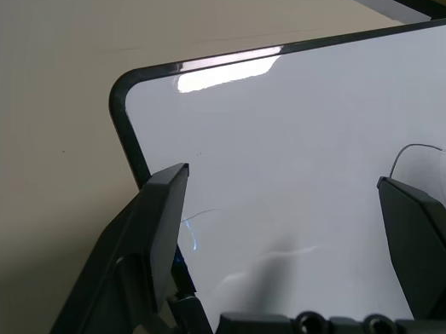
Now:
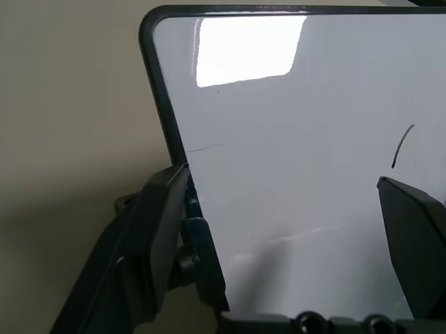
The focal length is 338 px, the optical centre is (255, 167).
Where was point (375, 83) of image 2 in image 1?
[360, 113]
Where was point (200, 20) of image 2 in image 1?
[173, 78]
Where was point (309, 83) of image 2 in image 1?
[292, 126]
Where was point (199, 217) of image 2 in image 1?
[191, 293]
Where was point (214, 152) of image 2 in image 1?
[200, 217]
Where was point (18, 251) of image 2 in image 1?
[4, 320]
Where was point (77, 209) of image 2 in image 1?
[64, 263]
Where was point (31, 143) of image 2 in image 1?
[8, 196]
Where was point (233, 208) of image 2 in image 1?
[226, 273]
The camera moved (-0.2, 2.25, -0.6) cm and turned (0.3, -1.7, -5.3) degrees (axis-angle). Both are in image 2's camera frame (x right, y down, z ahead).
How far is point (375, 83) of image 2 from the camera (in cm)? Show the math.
In image 1: (360, 113)
Lens distortion: small
With the camera's turn undone = (360, 113) rotated by (-0.3, 1.7, 5.3) degrees = (376, 125)
Parallax in y = 125 − 83 = 42 px
Pixels from centre = 125 − 167 = -42 px
Depth = (focal length × move down − pixels from centre × move ahead) / parallax = (338 × 2.25 − (-42) × (-0.6)) / 42 = (760.5 − 25.2) / 42 = 735.3 / 42 = 17.5 cm
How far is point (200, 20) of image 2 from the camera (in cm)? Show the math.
In image 1: (173, 78)
Lens distortion: small
With the camera's turn undone = (173, 78) rotated by (-0.3, 1.7, 5.3) degrees = (192, 74)
Parallax in y = 74 − 20 = 54 px
Pixels from centre = 74 − 167 = -93 px
Depth = (focal length × move down − pixels from centre × move ahead) / parallax = (338 × 2.25 − (-93) × (-0.6)) / 54 = (760.5 − 55.8) / 54 = 704.7 / 54 = 13.1 cm
